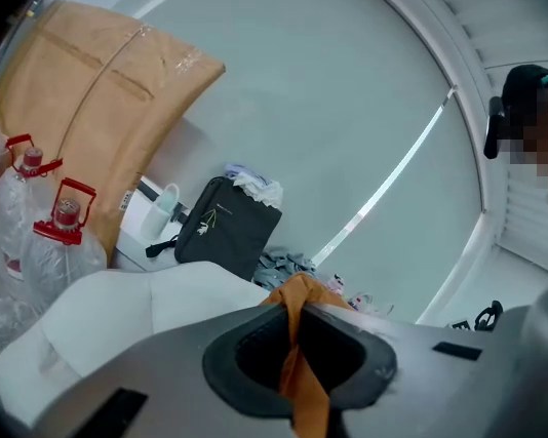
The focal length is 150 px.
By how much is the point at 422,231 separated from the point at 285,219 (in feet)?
3.691

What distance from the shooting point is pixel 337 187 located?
2.503ft

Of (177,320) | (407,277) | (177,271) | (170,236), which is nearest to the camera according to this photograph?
(177,320)

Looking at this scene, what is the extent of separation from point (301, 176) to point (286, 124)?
0.249m

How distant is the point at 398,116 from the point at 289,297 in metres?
1.159

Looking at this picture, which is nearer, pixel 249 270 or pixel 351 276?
pixel 249 270

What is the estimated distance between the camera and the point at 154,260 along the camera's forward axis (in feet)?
1.484

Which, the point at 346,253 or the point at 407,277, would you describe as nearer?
the point at 346,253

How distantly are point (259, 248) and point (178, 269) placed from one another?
1.126 ft

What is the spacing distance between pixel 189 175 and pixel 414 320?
261.6 centimetres

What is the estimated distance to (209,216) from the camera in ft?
1.799

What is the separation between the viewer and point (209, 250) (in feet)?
1.750

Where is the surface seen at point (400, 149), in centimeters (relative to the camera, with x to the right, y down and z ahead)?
(77.2, -45.0, 74.2)

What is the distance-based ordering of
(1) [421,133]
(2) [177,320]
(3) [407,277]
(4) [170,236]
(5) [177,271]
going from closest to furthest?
(2) [177,320] → (5) [177,271] → (4) [170,236] → (1) [421,133] → (3) [407,277]

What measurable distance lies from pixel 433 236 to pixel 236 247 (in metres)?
1.575

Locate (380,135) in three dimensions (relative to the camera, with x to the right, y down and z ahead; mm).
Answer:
(585, -482, 705)

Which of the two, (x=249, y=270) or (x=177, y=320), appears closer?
(x=177, y=320)

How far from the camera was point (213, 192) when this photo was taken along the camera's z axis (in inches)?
22.22

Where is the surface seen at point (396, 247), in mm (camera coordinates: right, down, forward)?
(888, 202, 916)

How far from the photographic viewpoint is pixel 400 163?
769mm

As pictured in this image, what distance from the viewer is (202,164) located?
0.628 m

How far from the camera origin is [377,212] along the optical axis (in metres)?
0.833

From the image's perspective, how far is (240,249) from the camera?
59.0cm
